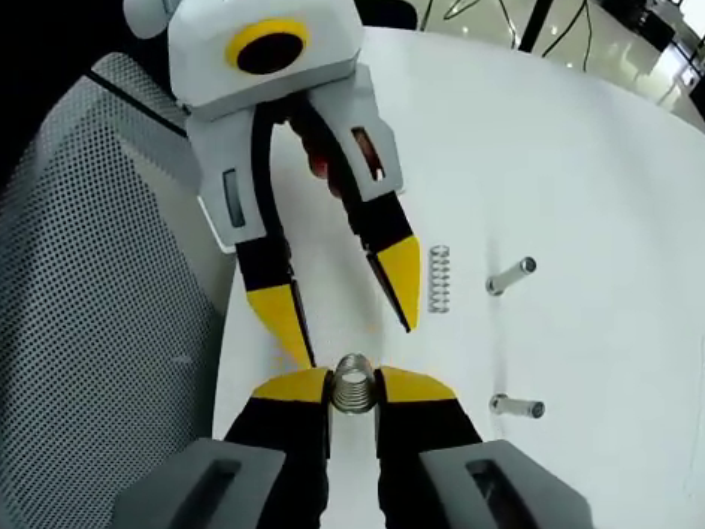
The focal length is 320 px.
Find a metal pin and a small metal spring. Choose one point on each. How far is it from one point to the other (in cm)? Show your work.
Metal pin: at (498, 283), depth ≈ 22.0 cm
Small metal spring: at (438, 253), depth ≈ 24.7 cm
Gap in the image plane ≈ 4.8 cm
Depth gap = 24.7 - 22.0 = 2.7 cm
Distance = √(gap in the image plane² + depth gap²) = √(4.8² + 2.7²) = 5.5 cm
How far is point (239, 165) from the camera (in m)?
0.13
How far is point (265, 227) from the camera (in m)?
0.14
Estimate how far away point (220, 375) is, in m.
0.21
